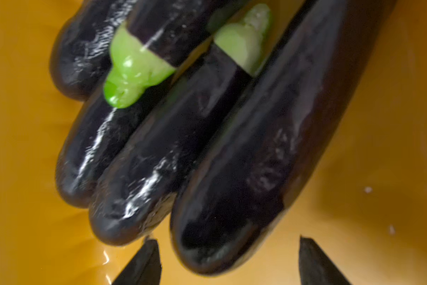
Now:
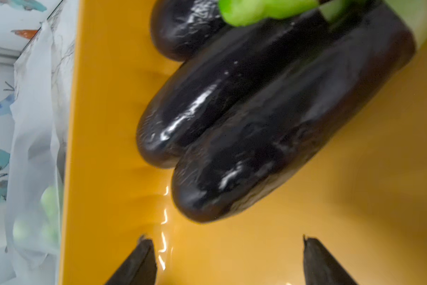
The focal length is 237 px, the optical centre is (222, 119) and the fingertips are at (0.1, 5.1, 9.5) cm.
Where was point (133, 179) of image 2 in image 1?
[67, 228]
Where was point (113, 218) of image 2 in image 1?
[50, 273]
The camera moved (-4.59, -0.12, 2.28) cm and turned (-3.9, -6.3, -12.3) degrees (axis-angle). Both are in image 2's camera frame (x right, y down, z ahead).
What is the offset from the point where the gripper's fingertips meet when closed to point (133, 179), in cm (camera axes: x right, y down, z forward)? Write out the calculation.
In image 1: (67, 228)
Lens distortion: small
Corrected for the turn = (67, 228) rotated by (3.9, 6.3, 12.3) degrees = (89, 173)
Disparity in x = 89 - 133 = -44 px
Pixels from centre = 89 - 222 = -133 px
Depth = (focal length × move right - pixels from centre × move ahead) / disparity = (237 × (-4.59) - (-133) × 2.28) / (-44) = (-1087.83 - (-303.24)) / (-44) = -784.59 / (-44) = 17.8 cm
Right of the camera ≈ -6.7 cm
Down from the camera ≈ 4.2 cm
Offset = (right, down, depth) - fingertips = (-6.7, 4.2, 17.8) - (0.1, 5.1, 9.5) = (-6.8, -0.9, 8.3) cm
Is that point where the fingertips would close? no
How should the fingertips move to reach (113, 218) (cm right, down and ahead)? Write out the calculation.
In image 1: (50, 273)
Lens distortion: small
Corrected for the turn = (50, 273) rotated by (3.9, 6.3, 12.3) degrees = (68, 208)
Disparity in x = 68 - 113 = -45 px
Pixels from centre = 68 - 222 = -154 px
Depth = (focal length × move right - pixels from centre × move ahead) / disparity = (237 × (-4.59) - (-154) × 2.28) / (-45) = (-1087.83 - (-351.12)) / (-45) = -736.71 / (-45) = 16.4 cm
Right of the camera ≈ -7.6 cm
Down from the camera ≈ 6.4 cm
Offset = (right, down, depth) - fingertips = (-7.6, 6.4, 16.4) - (0.1, 5.1, 9.5) = (-7.7, 1.3, 6.9) cm
Is that point where the fingertips would close? no
